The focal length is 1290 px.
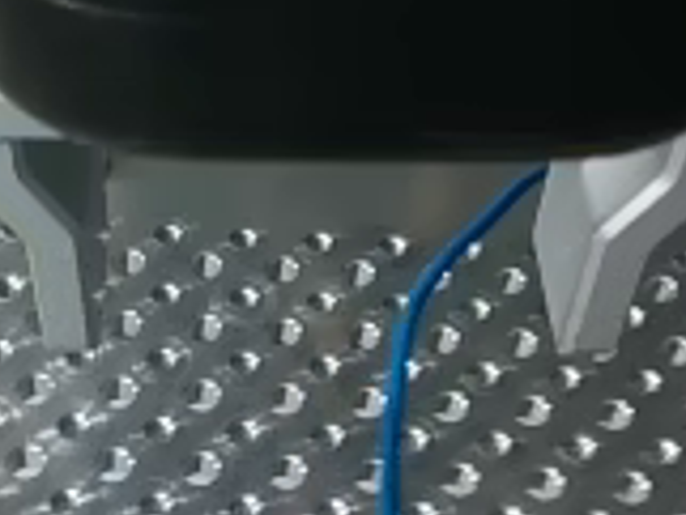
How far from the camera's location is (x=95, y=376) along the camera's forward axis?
0.308 metres

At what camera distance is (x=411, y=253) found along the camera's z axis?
0.345 metres

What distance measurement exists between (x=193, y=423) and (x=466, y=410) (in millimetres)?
66

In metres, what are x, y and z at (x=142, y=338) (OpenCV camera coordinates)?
(-0.049, 0.020, 0.317)

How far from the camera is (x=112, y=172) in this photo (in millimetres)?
351

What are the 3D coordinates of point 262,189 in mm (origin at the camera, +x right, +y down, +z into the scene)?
(-22, -19, 353)

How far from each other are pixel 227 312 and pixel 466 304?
62 mm

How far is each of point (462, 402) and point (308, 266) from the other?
54 mm

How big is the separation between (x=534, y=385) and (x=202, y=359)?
82 millimetres

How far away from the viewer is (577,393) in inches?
12.72

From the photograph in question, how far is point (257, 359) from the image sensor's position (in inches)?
12.51

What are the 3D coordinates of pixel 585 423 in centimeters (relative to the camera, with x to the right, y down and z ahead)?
(5.8, 4.0, 31.8)

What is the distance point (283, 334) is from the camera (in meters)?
0.326

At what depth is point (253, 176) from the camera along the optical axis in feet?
1.167

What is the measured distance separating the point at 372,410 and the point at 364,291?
3.4 centimetres

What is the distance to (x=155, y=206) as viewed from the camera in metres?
0.345

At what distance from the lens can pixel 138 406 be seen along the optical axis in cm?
30.4

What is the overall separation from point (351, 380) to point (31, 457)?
3.10 inches
